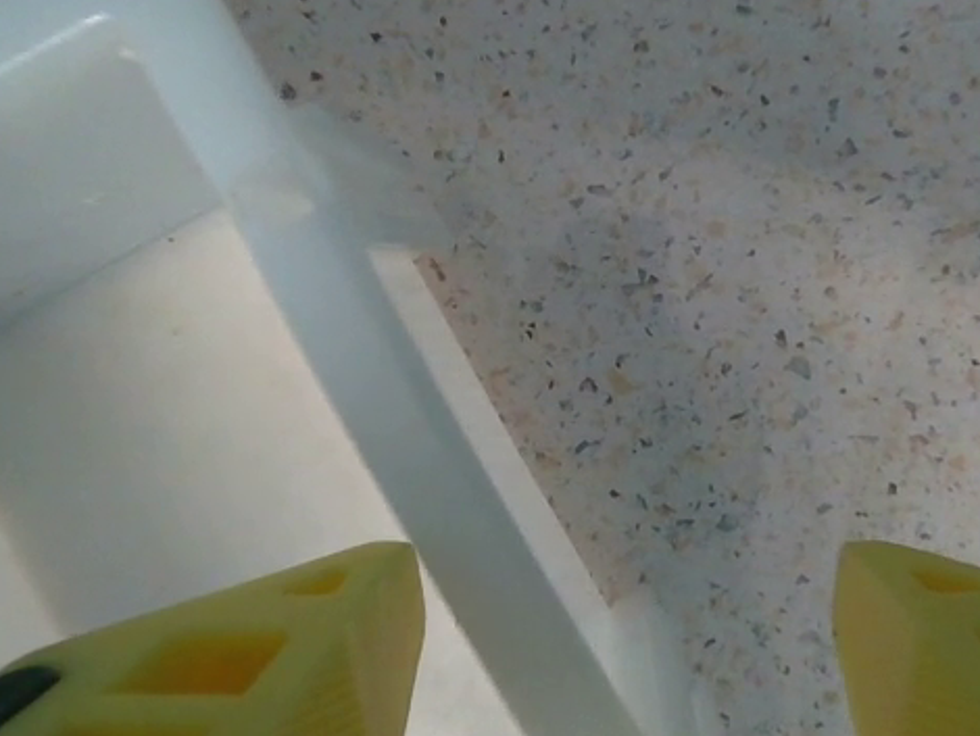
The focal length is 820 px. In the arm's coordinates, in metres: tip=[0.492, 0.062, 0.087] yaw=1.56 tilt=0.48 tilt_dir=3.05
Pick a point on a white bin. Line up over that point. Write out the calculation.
White bin: at (201, 395)
Going straight down, the gripper lands at: (609, 453)
Error right in the image ~ -0.083 m
Error up in the image ~ 0.013 m
Image right, in the arm's axes = (cos(yaw), sin(yaw)) = (cos(1.56), sin(1.56)) = (0.011, 1.000)
Image up, in the arm's axes = (-sin(yaw), cos(yaw)) = (-1.000, 0.011)
Move = error right * image right + error up * image up = -0.083 * (0.011, 1.000) + 0.013 * (-1.000, 0.011) = (-0.014, -0.083) m
Goal = tip + move = (0.492, 0.062) + (-0.014, -0.083) = (0.478, -0.021) m
Length of the move = sqrt((-0.014)**2 + (-0.083)**2) = 0.084 m
Lined up to begin with (within 0.02 m)? 0.084 >= 0.02, so no
